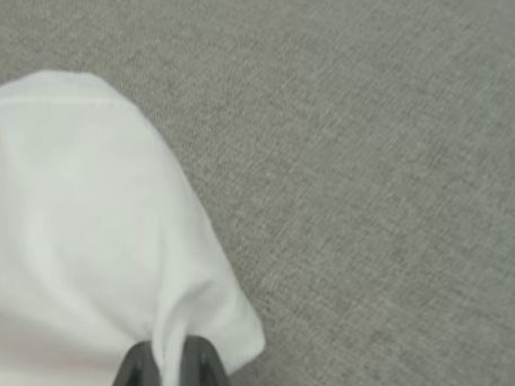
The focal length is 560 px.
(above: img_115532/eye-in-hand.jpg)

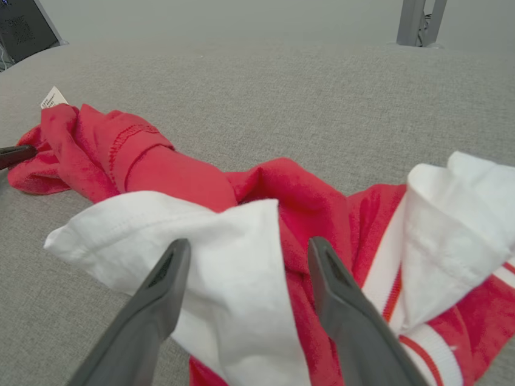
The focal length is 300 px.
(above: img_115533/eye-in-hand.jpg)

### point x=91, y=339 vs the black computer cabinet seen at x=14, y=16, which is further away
The black computer cabinet seen at x=14, y=16.

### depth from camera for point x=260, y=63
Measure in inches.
12.9 in.

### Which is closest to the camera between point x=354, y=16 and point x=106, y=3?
Point x=354, y=16.

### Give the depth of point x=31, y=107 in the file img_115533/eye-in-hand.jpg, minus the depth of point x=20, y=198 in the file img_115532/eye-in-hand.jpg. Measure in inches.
9.3 in.

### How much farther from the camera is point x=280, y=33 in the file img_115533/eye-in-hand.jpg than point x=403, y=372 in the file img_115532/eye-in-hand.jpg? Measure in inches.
20.9 in.

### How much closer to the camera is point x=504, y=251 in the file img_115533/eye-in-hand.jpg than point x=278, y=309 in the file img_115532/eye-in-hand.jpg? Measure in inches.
1.3 in.

